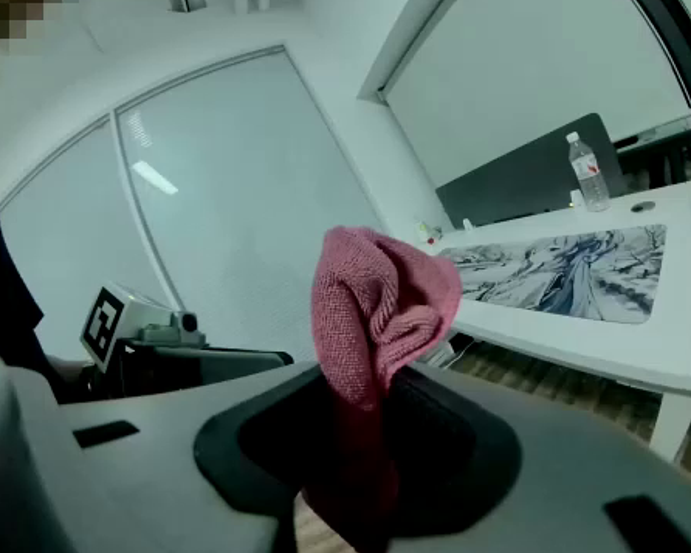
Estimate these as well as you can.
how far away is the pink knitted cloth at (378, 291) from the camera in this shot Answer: 9.4 centimetres
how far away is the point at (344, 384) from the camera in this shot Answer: 9.4 centimetres
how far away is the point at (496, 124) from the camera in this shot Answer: 75.1 centimetres
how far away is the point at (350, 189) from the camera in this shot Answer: 126.8 centimetres
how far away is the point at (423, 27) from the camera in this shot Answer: 69.5 centimetres
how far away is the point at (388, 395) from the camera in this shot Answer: 9.7 centimetres
